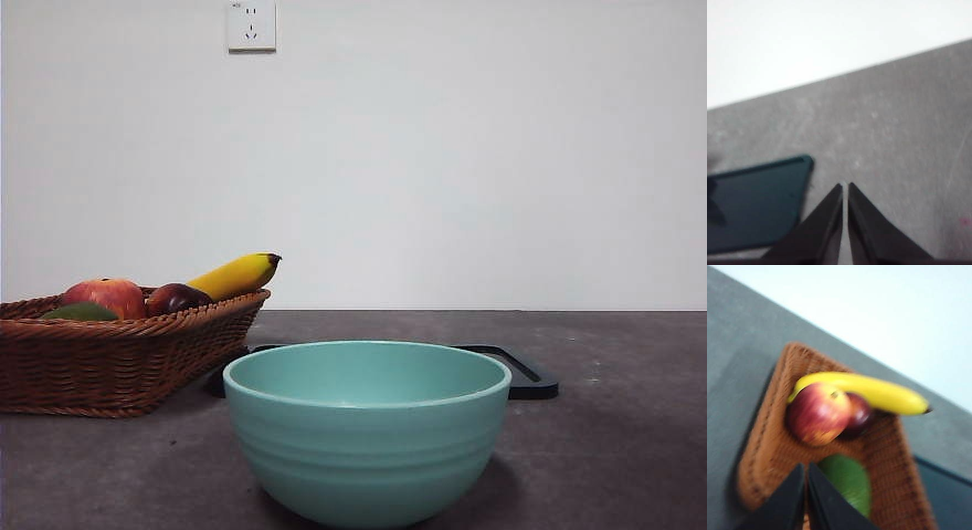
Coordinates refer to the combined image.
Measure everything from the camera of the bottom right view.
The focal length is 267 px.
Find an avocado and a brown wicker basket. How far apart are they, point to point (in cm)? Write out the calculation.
Avocado: at (848, 482), depth ≈ 24.4 cm
Brown wicker basket: at (759, 460), depth ≈ 20.8 cm
Gap across the image ≈ 8.0 cm
Depth gap = 24.4 − 20.8 = 3.6 cm
Distance = √(gap across the image² + depth gap²) = √(8.0² + 3.6²) = 8.8 cm
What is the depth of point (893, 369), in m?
0.776
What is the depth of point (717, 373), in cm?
35.9
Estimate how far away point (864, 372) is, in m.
0.644
